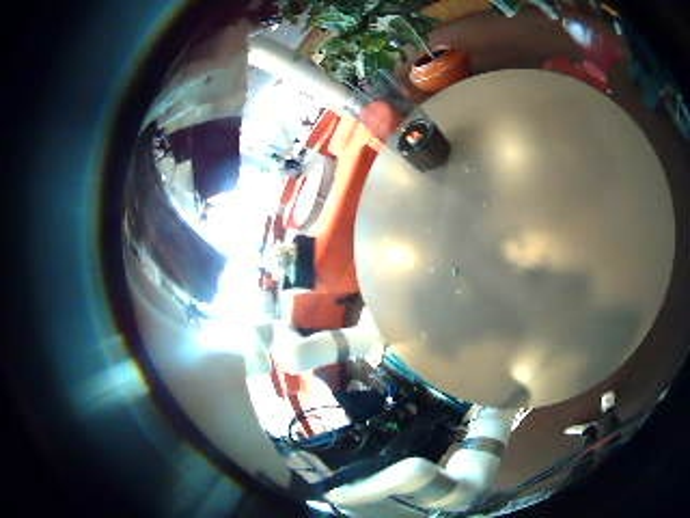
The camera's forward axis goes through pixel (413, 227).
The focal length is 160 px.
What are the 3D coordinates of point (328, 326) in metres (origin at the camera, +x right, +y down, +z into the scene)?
(-0.921, 1.063, 1.441)

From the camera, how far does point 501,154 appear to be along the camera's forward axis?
310mm

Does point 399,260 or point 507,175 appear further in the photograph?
point 399,260

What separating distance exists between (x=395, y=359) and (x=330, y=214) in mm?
859

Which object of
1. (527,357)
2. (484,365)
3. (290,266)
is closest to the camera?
(527,357)

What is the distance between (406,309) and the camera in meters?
0.359

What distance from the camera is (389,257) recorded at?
1.405 feet

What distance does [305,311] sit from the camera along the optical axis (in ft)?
4.038

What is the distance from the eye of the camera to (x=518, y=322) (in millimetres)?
225

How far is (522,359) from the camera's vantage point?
196 millimetres

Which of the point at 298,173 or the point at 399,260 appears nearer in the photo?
the point at 399,260

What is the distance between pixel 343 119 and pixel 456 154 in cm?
261.6

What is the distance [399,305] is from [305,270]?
2.763 ft

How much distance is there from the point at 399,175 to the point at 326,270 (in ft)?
2.879

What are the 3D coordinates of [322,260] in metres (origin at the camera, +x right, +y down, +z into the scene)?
(-0.592, 0.205, 0.942)

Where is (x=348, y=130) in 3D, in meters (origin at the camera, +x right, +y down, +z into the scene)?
(-0.848, -1.250, 1.785)

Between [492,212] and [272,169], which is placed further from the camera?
[272,169]

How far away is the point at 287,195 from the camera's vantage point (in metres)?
2.770

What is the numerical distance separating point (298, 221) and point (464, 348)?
7.720 ft

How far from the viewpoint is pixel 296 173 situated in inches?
155.86

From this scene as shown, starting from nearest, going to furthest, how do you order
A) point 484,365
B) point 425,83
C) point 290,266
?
point 484,365
point 290,266
point 425,83

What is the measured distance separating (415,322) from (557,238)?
0.336 m

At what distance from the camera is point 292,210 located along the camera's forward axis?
258.9cm
